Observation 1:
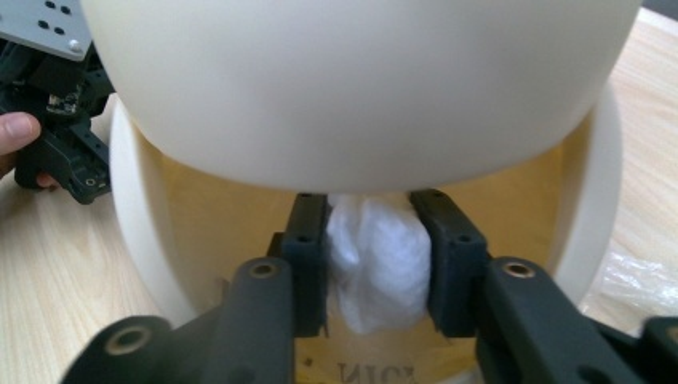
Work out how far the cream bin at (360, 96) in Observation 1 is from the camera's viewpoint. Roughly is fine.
5 cm.
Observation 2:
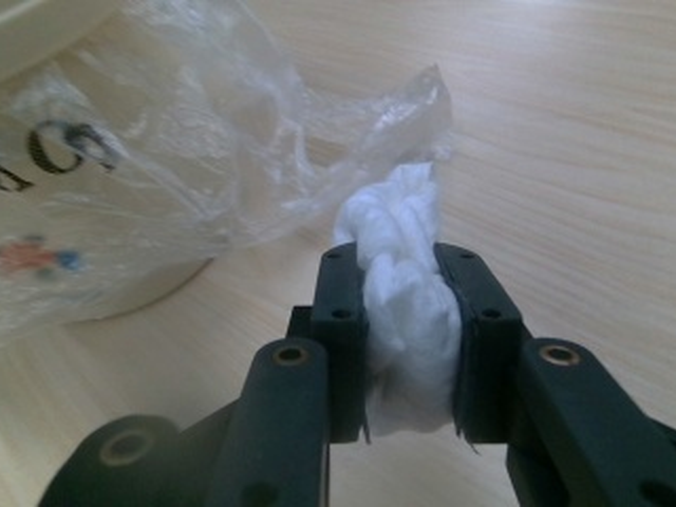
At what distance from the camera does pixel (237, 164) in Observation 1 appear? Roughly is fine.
6 cm.
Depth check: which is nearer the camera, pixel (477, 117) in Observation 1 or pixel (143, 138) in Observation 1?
Pixel (477, 117) in Observation 1.
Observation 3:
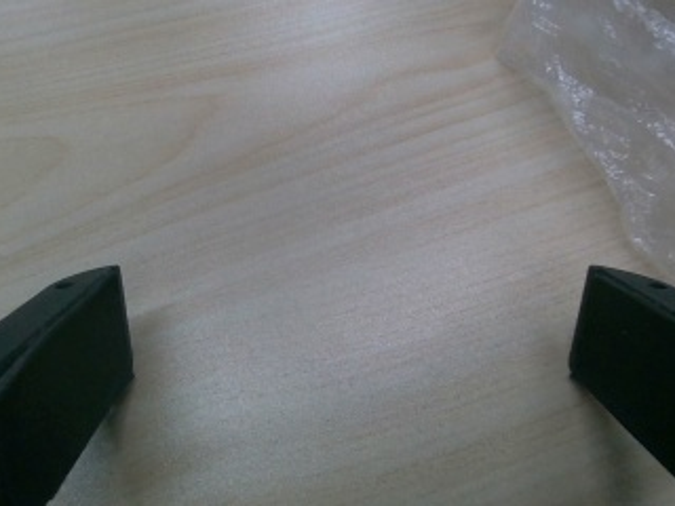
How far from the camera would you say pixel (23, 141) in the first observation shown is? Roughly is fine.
20 cm.
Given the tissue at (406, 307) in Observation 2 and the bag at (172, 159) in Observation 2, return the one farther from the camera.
The bag.
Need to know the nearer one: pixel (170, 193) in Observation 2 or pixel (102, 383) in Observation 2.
Pixel (170, 193) in Observation 2.
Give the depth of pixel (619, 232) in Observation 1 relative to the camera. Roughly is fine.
22 cm.
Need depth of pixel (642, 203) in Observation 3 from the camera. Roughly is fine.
14 cm.
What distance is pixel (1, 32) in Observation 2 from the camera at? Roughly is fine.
13 cm.
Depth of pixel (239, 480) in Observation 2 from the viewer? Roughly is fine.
5 cm.
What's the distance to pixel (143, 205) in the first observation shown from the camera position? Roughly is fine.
8 cm.
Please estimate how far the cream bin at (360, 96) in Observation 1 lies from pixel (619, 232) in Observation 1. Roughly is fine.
25 cm.
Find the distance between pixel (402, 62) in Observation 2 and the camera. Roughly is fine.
31 cm.
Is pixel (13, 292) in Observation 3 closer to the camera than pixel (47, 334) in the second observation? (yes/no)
Yes.
